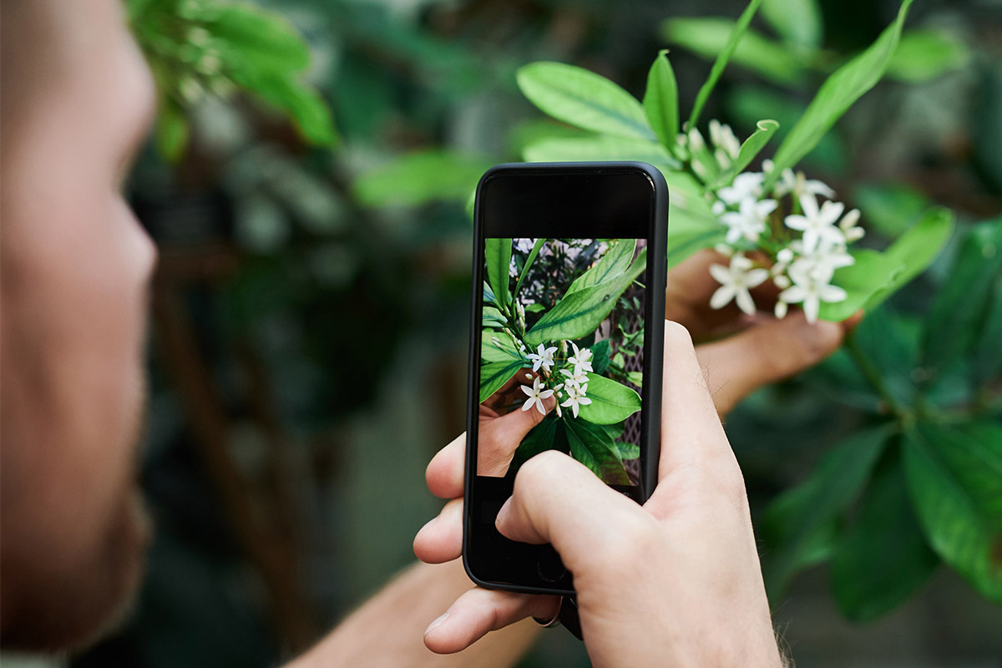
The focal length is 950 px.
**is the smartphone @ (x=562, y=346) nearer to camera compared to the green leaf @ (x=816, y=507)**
yes

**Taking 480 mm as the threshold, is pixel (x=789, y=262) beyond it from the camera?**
no

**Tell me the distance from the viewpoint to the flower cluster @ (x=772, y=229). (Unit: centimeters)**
Around 37.0 cm.

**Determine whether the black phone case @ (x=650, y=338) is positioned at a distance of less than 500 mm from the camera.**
yes

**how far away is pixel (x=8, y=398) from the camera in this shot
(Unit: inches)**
Roughly 15.9 in.

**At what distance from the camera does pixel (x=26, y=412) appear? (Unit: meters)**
About 0.414 m from the camera.

